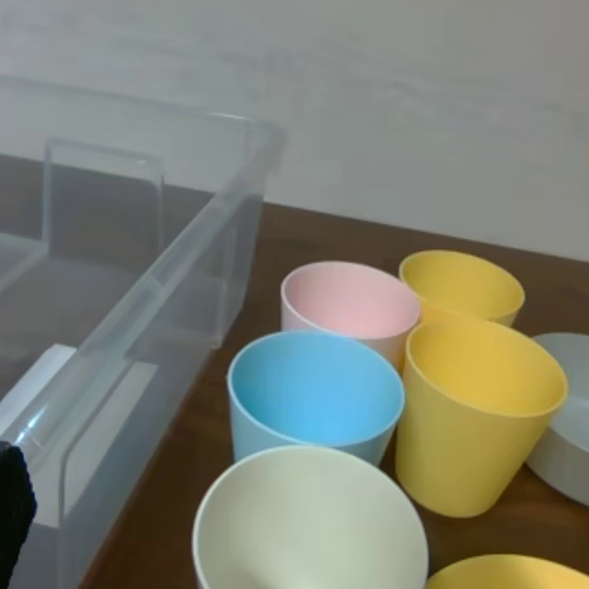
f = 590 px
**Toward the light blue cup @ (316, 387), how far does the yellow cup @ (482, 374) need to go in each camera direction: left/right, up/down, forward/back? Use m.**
0.091 m to the left, 0.002 m down, 0.026 m back

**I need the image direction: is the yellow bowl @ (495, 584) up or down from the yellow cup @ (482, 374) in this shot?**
Down

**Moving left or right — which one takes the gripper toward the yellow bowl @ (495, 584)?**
Right

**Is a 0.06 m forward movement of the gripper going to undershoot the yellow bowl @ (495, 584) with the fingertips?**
Yes

